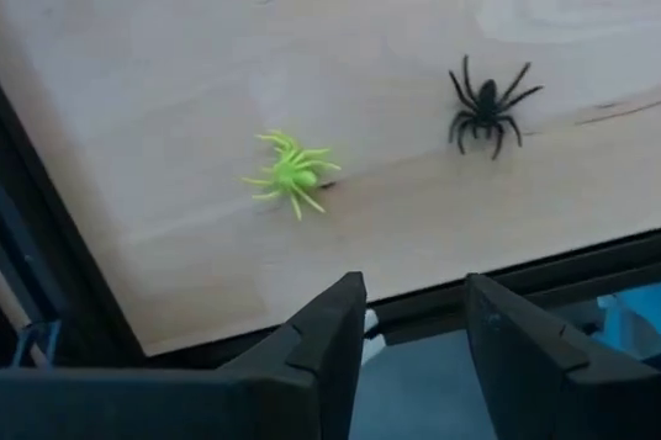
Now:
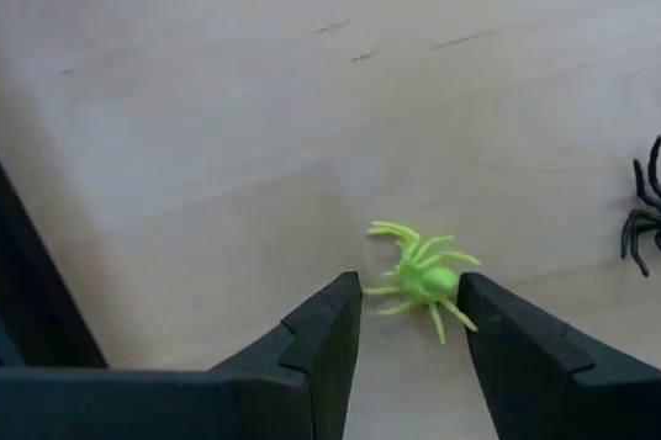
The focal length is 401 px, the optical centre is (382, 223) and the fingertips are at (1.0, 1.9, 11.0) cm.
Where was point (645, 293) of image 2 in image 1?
[469, 172]
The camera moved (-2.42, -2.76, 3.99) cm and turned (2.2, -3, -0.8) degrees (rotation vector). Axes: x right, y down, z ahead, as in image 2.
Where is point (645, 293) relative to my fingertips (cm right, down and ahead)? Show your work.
Same point in image 1: (469, 172)
Lens distortion: small
Corrected for the turn = (469, 172) rotated by (-2.2, 3, 0.8) degrees = (491, 188)
Shift in x = 491 − 645 = -154 px
Pixels from centre = 491 − 382 = 109 px
Depth = (focal length × move right − pixels from centre × move ahead) ÷ shift = (401 × (-2.42) − 109 × 3.99) ÷ (-154) = (-970.42 − 434.91) ÷ (-154) = -1405.33 ÷ (-154) = 9.1 cm
Right of the camera = (x − centre x) × depth ÷ focal length = (645 − 382) × 9.1 ÷ 401 = 6.0 cm
Down from the camera = (y − centre y) × depth ÷ focal length = (293 − 223) × 9.1 ÷ 401 = 1.6 cm
Offset = (right, down, depth) − fingertips = (6.0, 1.6, 9.1) − (1.0, 1.9, 11.0) = (5.0, -0.3, -1.9) cm
Is that point where the fingertips would close? no
